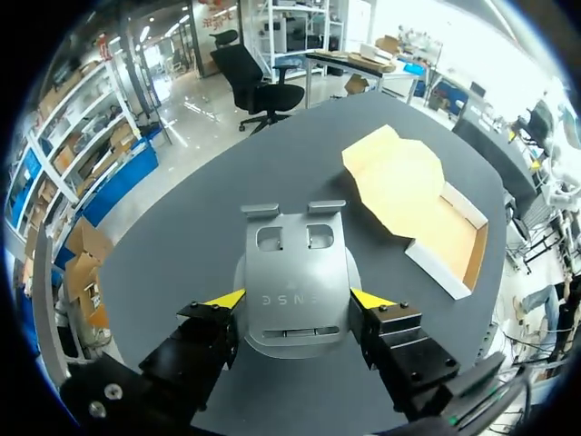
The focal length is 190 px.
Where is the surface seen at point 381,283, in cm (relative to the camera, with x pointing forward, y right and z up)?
(26.2, 12.6, -9.0)

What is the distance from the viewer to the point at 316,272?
108mm

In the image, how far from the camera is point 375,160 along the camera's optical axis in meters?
0.292

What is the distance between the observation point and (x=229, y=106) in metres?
2.122

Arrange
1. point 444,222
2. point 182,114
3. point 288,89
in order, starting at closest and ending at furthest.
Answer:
point 444,222 < point 288,89 < point 182,114

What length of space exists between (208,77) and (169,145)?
10.289 feet

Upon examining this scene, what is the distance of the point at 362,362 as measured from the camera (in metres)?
0.203

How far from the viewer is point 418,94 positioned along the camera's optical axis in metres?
2.586

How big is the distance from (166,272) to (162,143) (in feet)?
7.573

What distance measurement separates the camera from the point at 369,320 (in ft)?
0.248

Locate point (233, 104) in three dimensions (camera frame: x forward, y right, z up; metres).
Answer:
(2.168, -0.906, 1.680)

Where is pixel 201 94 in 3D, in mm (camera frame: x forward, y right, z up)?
(2572, -1775, 2378)

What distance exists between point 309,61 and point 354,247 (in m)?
1.749

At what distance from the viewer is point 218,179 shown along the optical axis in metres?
0.373

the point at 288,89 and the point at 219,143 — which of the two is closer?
the point at 288,89

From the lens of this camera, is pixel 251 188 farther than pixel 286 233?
Yes

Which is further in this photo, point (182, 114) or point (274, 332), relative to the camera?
point (182, 114)

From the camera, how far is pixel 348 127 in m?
0.467

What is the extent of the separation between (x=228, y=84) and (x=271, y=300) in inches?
157.25

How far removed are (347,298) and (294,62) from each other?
3.233 m

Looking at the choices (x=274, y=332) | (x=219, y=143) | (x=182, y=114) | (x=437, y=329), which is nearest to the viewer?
(x=274, y=332)

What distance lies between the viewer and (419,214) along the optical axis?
0.856 ft

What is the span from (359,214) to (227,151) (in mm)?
338
